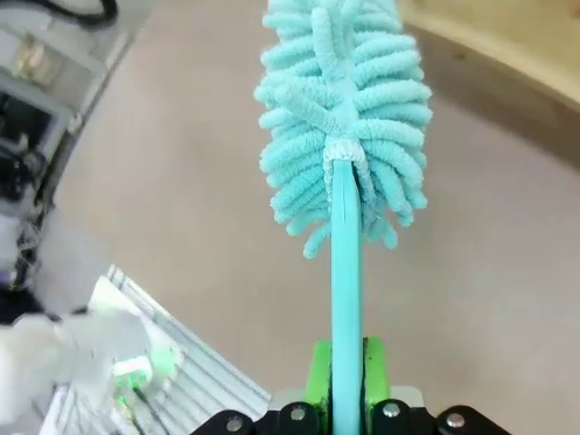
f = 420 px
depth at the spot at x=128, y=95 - 66.0 centimetres.
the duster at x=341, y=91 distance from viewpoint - 13.0 centimetres.
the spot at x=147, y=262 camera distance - 58.4 centimetres.
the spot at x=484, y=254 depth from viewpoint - 42.2 centimetres.
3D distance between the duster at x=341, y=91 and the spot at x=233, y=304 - 42.9 centimetres.
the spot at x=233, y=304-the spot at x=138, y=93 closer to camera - The spot at x=233, y=304.
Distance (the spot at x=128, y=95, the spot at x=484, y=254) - 59.5 centimetres.
